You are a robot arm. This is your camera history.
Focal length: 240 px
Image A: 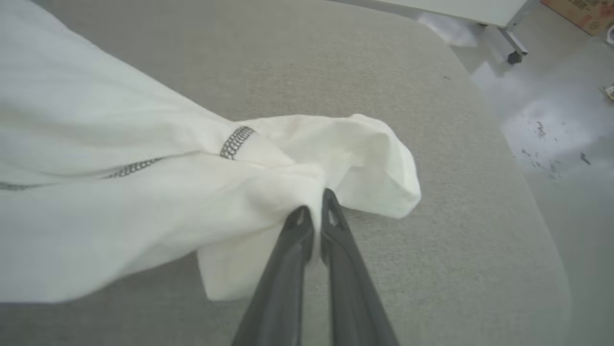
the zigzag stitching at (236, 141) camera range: 13.7cm
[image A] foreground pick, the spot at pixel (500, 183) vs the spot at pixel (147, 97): the spot at pixel (147, 97)
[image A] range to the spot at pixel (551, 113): 95.6cm
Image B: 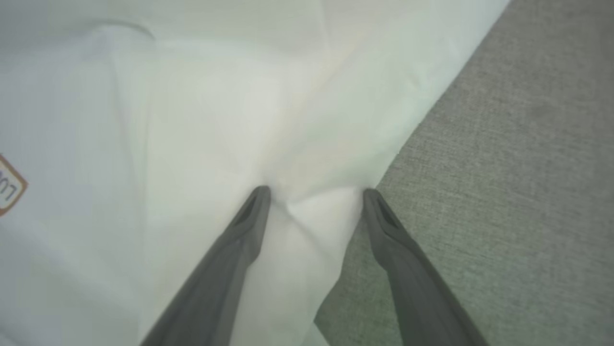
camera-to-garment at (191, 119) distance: 10.9cm
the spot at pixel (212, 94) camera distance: 11.1cm
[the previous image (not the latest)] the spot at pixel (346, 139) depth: 15.8cm
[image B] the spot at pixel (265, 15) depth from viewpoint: 11.3cm
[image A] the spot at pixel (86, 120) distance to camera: 12.9cm
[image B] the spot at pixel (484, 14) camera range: 11.3cm
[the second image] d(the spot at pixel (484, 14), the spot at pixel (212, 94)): 13.9cm
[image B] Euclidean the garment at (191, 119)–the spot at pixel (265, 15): 6.1cm
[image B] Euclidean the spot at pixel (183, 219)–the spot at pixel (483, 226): 12.9cm
